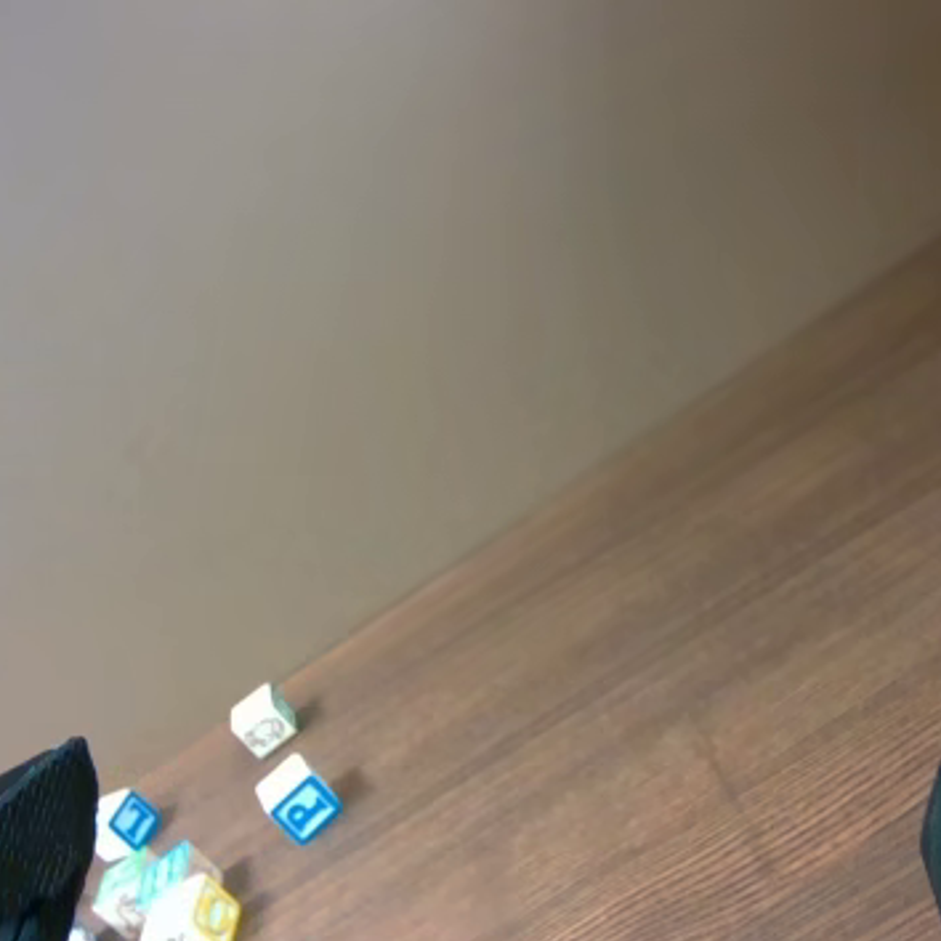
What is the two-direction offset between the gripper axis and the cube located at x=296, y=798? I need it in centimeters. 11.4 cm left, then 27.0 cm down
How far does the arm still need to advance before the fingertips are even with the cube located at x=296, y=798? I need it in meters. approx. 0.268 m
